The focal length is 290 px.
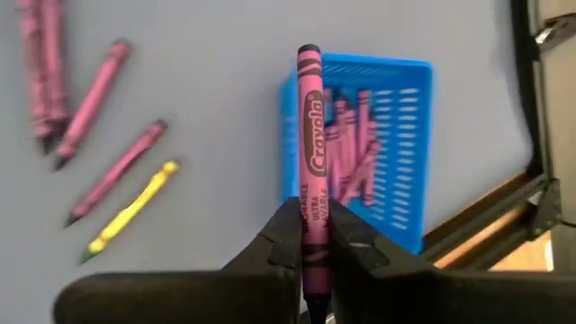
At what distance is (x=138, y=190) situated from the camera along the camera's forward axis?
20.7 cm

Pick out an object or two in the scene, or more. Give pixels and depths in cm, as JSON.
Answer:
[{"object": "blue tray", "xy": [387, 135], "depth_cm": 25.2}]

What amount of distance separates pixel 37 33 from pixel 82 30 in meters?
0.02

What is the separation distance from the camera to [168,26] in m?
0.20

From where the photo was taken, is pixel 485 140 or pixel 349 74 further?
pixel 485 140

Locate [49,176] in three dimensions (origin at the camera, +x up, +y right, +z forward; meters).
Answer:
(-0.010, -0.153, 0.187)

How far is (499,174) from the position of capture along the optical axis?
1.116ft

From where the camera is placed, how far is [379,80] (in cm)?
23.9

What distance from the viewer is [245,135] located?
22.9cm

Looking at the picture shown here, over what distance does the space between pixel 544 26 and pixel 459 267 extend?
273mm

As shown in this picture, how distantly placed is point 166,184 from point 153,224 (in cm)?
3.1

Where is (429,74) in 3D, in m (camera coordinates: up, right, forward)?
(0.064, 0.104, 0.213)

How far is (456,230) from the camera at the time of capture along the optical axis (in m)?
0.31

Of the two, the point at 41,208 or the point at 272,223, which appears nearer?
the point at 272,223

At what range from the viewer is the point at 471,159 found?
1.053 ft

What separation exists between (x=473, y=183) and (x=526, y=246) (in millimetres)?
140

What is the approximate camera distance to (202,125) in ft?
0.71
